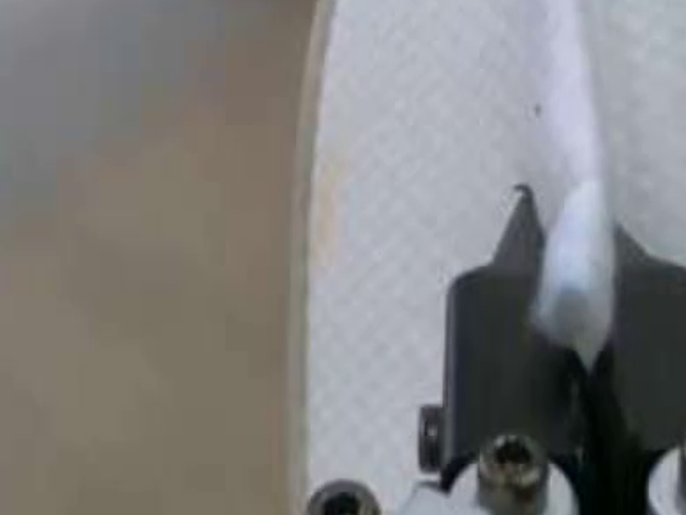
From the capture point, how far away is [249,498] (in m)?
0.618

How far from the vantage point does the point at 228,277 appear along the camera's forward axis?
0.868 metres

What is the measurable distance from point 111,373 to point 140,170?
39.9 cm

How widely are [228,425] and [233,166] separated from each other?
0.442m

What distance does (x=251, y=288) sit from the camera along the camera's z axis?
83.8 cm

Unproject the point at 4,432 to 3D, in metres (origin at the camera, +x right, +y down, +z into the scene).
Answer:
(-0.282, 0.112, 0.775)

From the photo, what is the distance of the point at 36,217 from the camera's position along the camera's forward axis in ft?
3.692

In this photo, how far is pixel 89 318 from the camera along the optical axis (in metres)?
0.886

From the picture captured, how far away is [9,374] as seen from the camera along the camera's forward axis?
0.845 meters

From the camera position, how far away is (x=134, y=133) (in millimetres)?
1271

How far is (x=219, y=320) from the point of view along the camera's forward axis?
814 mm

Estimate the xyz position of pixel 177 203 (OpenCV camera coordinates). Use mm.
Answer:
(-188, -47, 1037)

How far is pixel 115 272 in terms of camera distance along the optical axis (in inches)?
37.21

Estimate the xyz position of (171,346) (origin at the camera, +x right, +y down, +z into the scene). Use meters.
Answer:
(-0.150, 0.060, 0.801)
